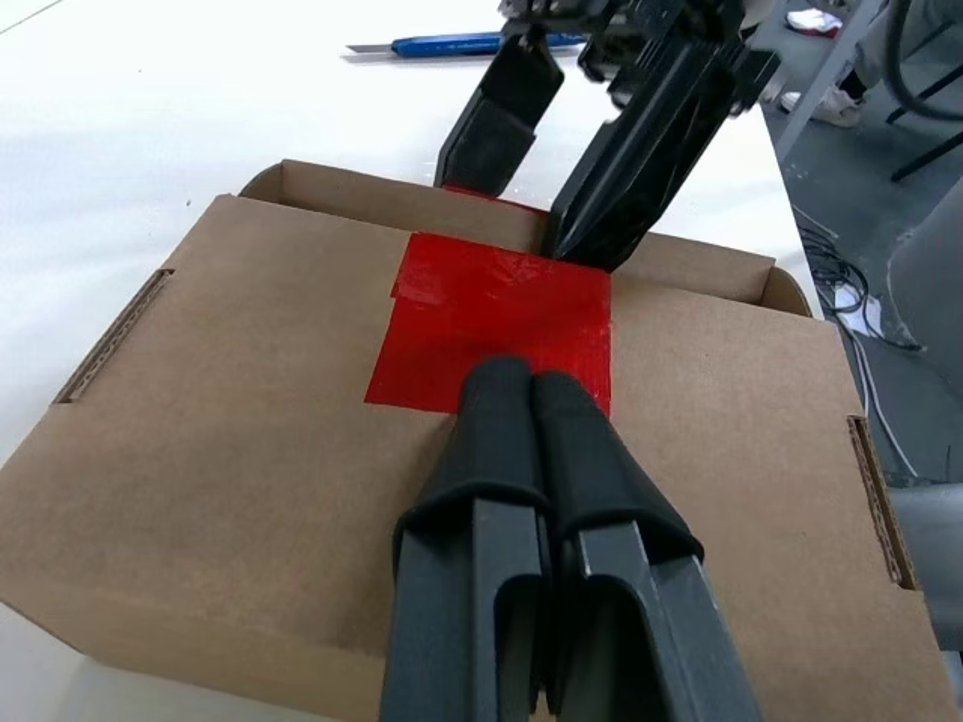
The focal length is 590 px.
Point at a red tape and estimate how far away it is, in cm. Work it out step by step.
Pixel: (498, 322)
Edges: (390, 316), (610, 350)
Size in pixels = sqrt((610 - 390)^2 + (350 - 316)^2) = 223 px
Real size ≈ 4.6 cm
Depth = focal length * real size / size in pixels = 590 * 4.6 / 223 = 12.2 cm
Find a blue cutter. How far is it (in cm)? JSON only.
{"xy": [452, 47], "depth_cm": 32.9}
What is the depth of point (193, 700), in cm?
12.3
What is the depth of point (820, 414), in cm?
11.9
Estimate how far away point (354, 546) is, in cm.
8.9
